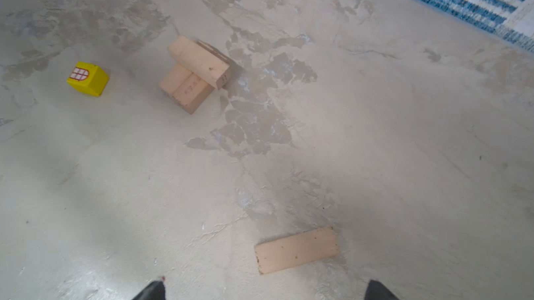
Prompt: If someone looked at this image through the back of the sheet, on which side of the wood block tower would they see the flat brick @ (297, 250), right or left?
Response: Left

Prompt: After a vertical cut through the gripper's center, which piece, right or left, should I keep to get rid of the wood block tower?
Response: Right

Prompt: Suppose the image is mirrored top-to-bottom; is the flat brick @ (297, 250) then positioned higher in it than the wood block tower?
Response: Yes

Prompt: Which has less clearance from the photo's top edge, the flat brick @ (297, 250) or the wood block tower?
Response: The wood block tower

